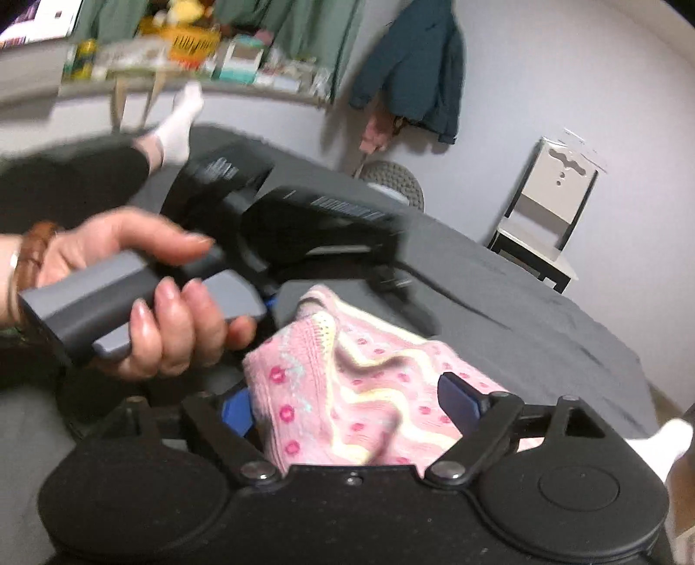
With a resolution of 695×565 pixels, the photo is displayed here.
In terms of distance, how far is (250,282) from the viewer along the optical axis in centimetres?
19.5

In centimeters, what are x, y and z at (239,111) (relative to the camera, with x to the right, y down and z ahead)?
(-42.6, -70.1, 101.5)

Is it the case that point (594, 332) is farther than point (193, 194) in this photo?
Yes

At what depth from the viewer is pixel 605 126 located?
3.766 ft

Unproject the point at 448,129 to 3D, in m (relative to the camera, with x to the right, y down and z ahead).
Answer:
(0.488, -0.875, 1.468)

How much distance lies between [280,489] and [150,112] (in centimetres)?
104.9

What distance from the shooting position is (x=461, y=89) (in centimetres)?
132.1

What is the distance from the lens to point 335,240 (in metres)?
0.178

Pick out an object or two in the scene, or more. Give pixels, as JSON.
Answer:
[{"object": "pink knitted garment", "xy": [369, 390]}]

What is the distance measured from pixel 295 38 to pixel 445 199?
120.9 centimetres

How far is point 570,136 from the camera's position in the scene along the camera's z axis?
1270 mm

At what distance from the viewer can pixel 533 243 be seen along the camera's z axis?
4.241 feet

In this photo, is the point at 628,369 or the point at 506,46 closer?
the point at 628,369

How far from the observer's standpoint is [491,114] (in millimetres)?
1418

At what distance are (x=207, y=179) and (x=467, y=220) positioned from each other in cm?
175.1

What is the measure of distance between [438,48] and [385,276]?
5.139ft

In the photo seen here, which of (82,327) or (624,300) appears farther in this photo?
(624,300)

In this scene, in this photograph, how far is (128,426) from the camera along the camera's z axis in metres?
0.068
